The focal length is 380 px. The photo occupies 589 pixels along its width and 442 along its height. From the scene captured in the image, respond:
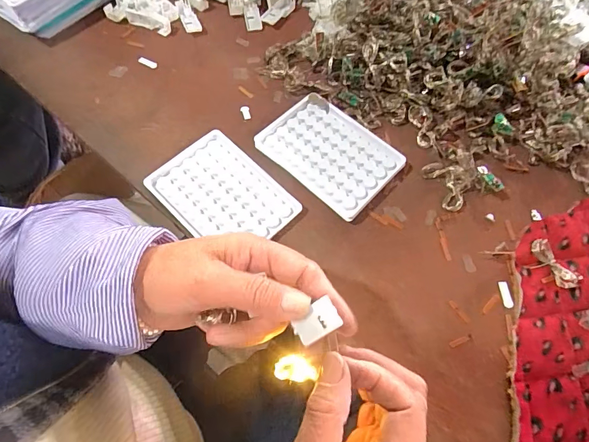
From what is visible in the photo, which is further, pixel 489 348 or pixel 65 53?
pixel 65 53

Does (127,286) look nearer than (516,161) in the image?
Yes

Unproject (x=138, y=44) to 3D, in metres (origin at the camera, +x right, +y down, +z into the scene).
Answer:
(-0.192, -0.217, 0.470)

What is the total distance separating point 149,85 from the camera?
17.57 inches

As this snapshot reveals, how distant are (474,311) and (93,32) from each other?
1.759 ft

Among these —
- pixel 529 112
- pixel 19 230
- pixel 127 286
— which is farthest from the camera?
pixel 529 112

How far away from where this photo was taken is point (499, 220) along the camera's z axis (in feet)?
1.258

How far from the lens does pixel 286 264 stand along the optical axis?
24.8cm

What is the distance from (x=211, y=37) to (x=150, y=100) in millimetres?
125

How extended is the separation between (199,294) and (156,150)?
8.98 inches

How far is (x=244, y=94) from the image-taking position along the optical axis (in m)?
0.444

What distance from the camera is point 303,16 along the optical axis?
0.508m

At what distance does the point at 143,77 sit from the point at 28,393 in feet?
1.150

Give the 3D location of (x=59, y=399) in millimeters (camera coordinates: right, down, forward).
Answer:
(-153, 116, 248)

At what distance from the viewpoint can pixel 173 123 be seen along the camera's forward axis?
1.386 ft

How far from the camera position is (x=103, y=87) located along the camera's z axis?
17.35 inches

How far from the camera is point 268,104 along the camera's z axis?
1.425 feet

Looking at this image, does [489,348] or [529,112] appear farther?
[529,112]

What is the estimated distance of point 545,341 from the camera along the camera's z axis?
0.321m

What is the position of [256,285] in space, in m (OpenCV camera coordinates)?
(-0.023, 0.039, 0.228)

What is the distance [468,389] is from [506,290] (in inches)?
3.85

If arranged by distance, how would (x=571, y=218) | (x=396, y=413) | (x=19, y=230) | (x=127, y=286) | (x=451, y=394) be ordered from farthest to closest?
(x=571, y=218), (x=451, y=394), (x=19, y=230), (x=127, y=286), (x=396, y=413)

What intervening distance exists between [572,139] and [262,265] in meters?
0.367
